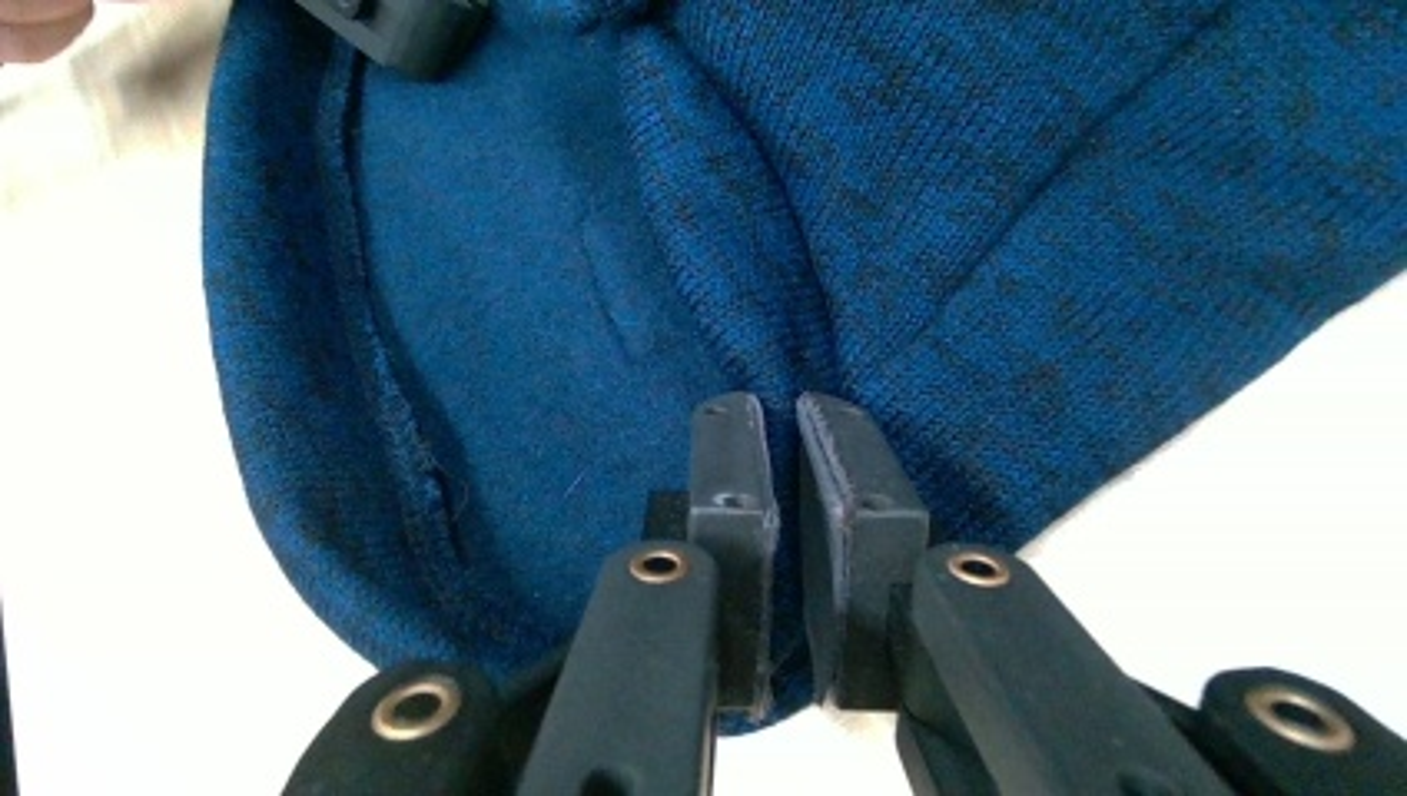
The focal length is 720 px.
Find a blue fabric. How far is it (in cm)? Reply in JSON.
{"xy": [993, 217], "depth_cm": 10.6}
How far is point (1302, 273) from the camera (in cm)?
8.8
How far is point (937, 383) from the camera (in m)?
0.099
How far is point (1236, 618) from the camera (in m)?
0.098
